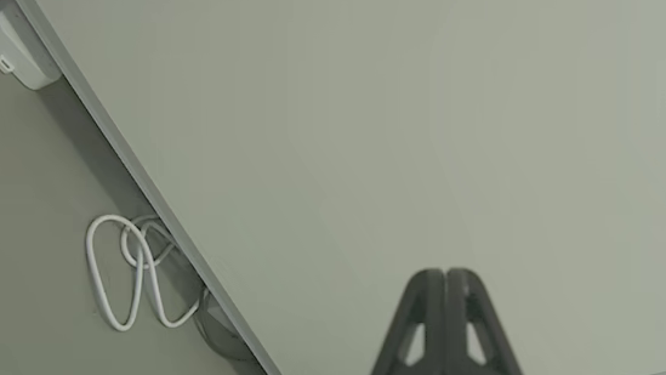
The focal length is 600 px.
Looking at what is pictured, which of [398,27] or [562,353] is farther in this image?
[562,353]

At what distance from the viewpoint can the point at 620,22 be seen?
0.611 metres

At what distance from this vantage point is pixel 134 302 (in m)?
0.834

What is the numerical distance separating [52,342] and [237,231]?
9.68 inches

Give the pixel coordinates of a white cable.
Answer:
(121,279)

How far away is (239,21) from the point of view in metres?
0.708

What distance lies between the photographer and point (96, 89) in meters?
0.783

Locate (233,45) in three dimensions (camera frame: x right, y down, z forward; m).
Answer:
(-0.106, -0.158, 0.722)

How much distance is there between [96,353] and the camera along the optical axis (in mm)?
753

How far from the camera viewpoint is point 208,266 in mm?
867

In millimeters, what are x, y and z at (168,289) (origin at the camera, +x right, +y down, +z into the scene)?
(-229, 147, 903)

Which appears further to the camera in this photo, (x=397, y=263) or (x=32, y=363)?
(x=397, y=263)

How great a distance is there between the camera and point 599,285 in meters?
0.752

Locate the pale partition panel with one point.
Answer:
(595,70)

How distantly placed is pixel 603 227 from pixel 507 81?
0.230 meters

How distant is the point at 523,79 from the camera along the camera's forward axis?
0.661 m

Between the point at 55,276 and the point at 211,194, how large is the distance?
0.648 ft

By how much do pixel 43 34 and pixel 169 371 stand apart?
0.440 m
